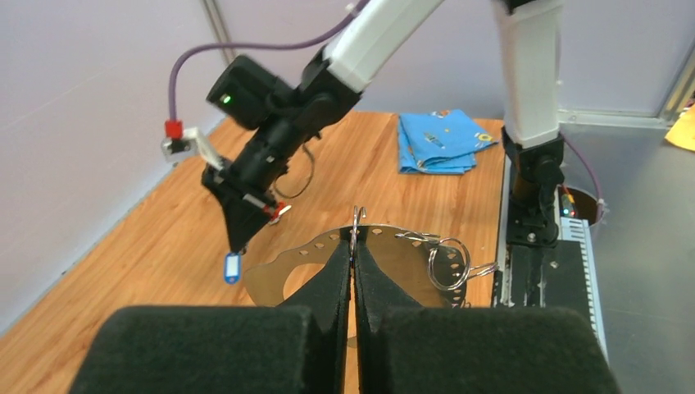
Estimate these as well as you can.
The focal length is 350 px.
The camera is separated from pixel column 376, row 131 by 81.2 centimeters.
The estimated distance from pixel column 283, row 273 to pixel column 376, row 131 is 67.3 centimeters.
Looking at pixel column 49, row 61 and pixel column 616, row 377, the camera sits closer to pixel column 616, row 377.
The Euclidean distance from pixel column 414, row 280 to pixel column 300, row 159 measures 64.9 centimeters.
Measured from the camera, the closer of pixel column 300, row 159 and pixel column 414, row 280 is pixel column 414, row 280.
